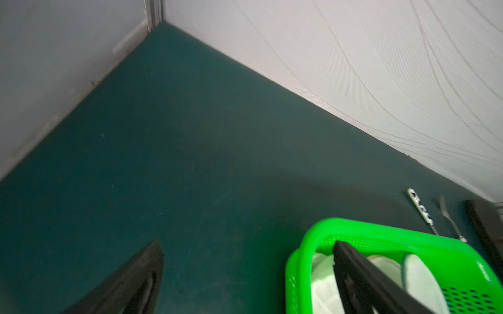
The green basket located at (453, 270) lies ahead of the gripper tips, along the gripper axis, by 123 millimetres.
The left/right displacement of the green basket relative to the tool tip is 356 millimetres to the right.
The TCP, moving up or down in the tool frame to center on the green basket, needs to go 224 millimetres down.
